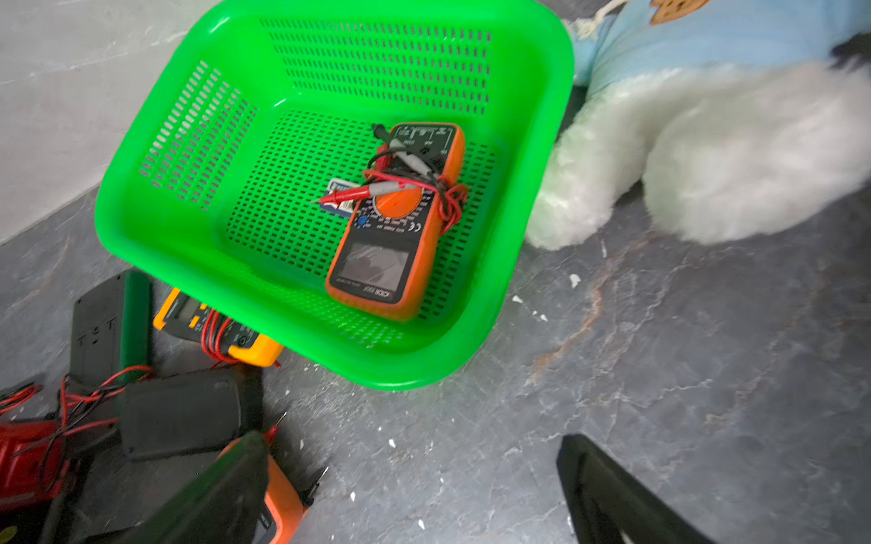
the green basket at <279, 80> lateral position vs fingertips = left: 0.169 m
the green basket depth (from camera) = 0.360 m
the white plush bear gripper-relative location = right: 0.128 m; up: 0.087 m; forward: 0.082 m
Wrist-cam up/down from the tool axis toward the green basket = up
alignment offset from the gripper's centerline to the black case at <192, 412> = left: 0.195 m; down: 0.127 m
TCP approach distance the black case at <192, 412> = 0.118 m
